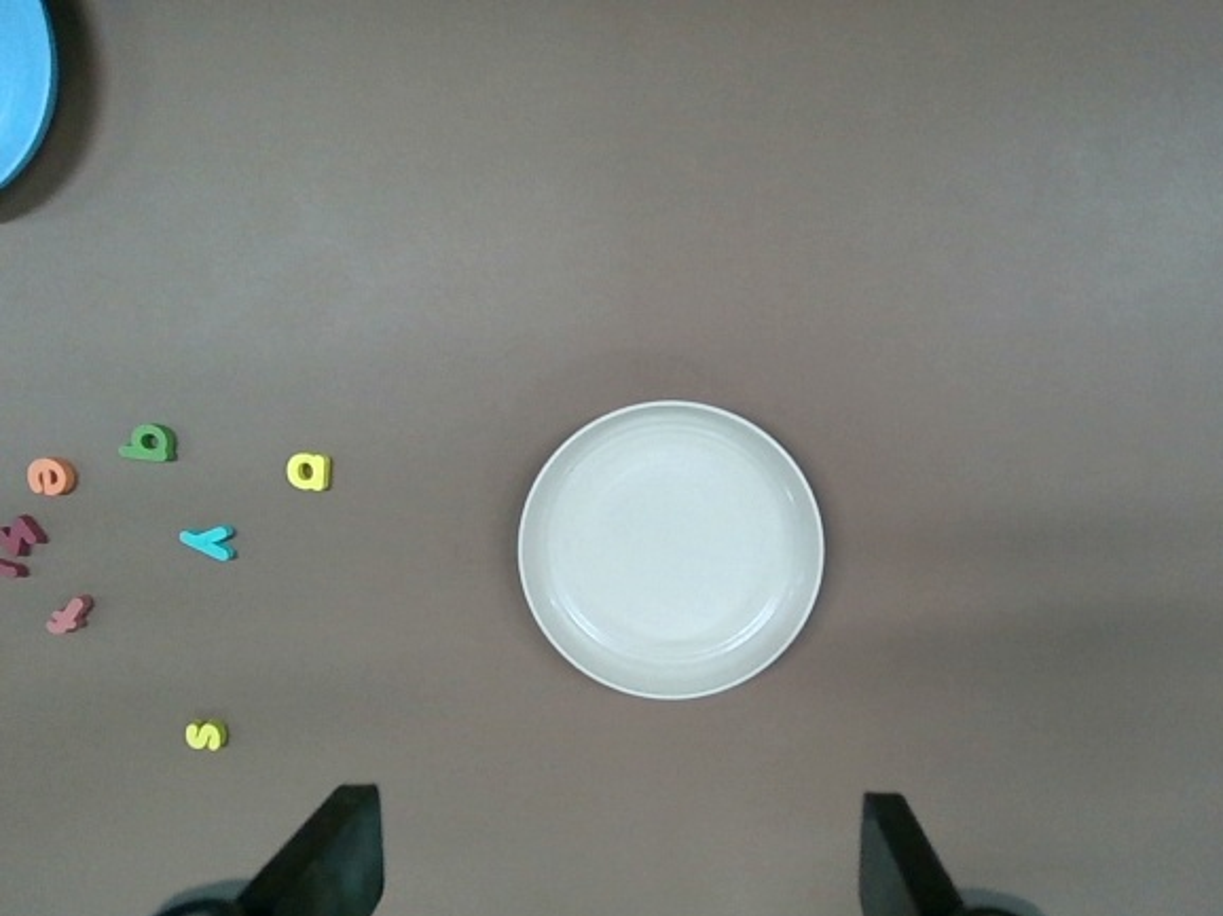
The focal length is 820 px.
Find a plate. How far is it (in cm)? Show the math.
Location: (669, 538)
Endpoints: (519, 551), (824, 551)
Span in the image = 824 - 519 = 305 px
Actual span: about 19.9 cm
Depth = focal length * actual span / span in the image = 820 * 19.9 / 305 = 53.5 cm
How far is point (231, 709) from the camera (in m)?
0.586
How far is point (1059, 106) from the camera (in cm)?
50.5
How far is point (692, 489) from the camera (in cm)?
54.5
